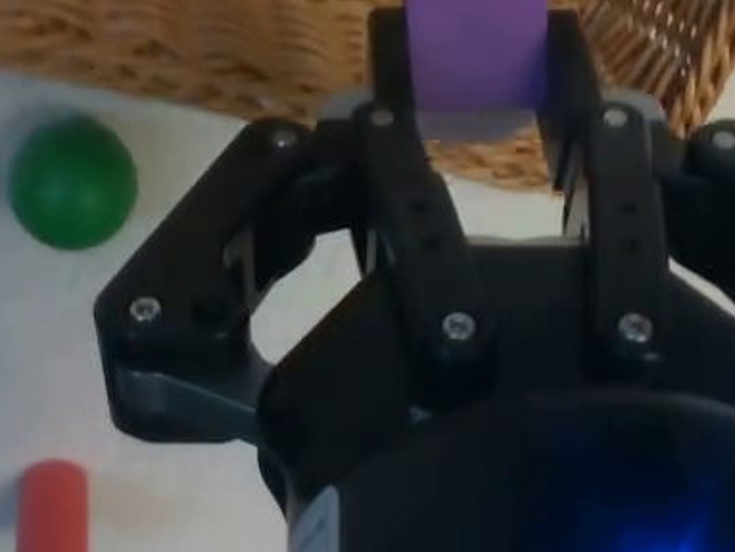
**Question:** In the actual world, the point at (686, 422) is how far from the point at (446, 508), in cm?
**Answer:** That's roughly 2.6 centimeters.

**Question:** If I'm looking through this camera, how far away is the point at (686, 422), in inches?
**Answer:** Somewhere near 4.7 inches.

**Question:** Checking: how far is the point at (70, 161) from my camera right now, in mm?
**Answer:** Estimated at 372 millimeters.

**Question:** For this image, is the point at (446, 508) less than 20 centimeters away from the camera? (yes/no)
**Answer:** Yes.

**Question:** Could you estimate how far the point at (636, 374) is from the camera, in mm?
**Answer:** It's 134 millimeters away.

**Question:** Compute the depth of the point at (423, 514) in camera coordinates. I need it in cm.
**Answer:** The point at (423, 514) sits about 11.5 centimeters away.

